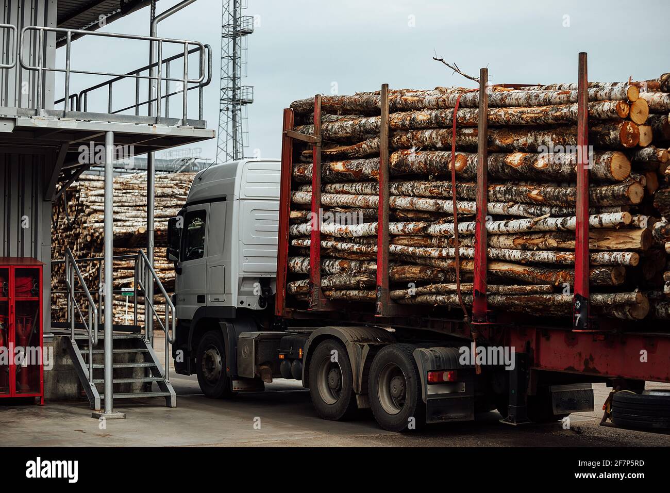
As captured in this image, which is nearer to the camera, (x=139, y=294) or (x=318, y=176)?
(x=318, y=176)

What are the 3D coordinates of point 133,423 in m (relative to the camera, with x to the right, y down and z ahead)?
(-2.68, 2.36, 11.75)

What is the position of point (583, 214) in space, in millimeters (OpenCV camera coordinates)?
(2479, -321, 8805)

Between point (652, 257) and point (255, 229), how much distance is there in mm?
6968

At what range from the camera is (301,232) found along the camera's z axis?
12.8 meters

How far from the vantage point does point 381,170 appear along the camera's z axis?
11.3m

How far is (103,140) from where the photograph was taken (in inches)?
510

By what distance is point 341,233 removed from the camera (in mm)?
12055

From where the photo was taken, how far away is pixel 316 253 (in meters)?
12.4

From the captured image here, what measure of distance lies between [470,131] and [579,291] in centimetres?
251

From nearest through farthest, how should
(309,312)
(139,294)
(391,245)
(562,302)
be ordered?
(562,302) → (391,245) → (309,312) → (139,294)

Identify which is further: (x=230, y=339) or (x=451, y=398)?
(x=230, y=339)

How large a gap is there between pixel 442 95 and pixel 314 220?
266 cm

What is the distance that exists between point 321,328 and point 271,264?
2217 mm

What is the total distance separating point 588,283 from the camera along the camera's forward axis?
884 centimetres

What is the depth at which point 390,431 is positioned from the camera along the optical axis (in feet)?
36.8

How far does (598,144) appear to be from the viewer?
29.3 feet

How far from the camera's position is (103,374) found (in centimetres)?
1422

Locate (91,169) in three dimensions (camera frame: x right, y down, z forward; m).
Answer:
(-9.17, -2.90, 33.25)

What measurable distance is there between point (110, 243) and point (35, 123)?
72.4 inches

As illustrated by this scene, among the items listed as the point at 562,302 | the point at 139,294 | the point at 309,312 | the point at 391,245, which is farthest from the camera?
the point at 139,294

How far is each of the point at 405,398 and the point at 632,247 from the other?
140 inches

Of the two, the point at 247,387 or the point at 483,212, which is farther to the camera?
the point at 247,387
